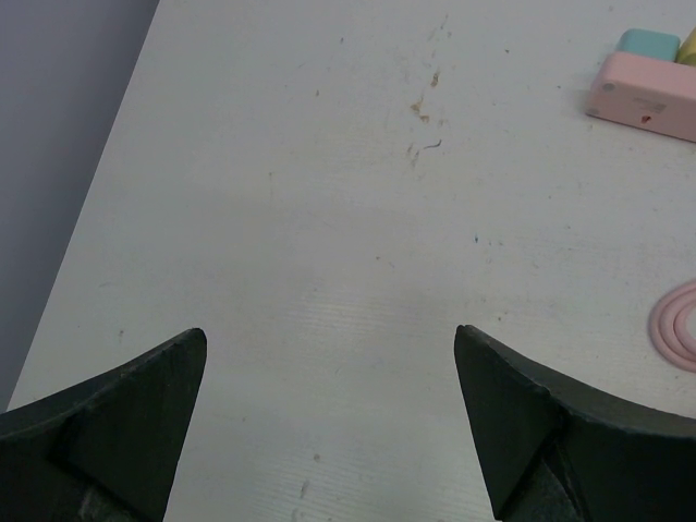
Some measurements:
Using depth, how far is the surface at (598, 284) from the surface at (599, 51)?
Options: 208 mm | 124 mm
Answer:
208 mm
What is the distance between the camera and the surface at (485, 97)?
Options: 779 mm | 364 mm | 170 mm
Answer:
364 mm
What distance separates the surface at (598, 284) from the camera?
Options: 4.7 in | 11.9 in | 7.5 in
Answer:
11.9 in
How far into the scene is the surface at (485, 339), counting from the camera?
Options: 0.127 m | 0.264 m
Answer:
0.127 m
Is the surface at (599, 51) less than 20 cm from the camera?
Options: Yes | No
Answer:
No
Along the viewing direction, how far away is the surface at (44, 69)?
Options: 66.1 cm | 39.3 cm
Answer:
39.3 cm
